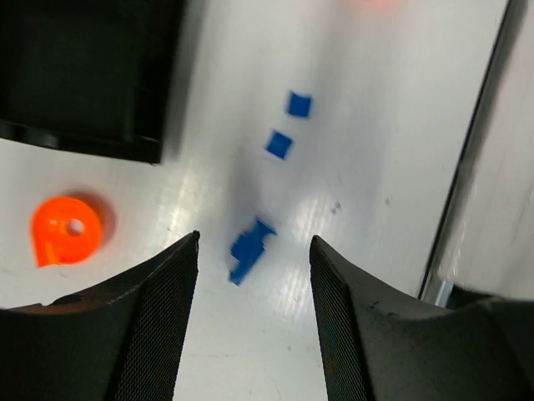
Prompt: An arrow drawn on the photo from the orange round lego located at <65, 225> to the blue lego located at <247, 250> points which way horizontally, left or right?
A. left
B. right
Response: B

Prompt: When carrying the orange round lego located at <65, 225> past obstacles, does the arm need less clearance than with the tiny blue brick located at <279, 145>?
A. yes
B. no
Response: B

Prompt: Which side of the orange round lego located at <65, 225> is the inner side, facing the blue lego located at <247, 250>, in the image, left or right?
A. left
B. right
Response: B

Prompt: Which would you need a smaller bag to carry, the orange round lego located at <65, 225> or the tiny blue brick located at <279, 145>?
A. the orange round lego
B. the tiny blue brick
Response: B

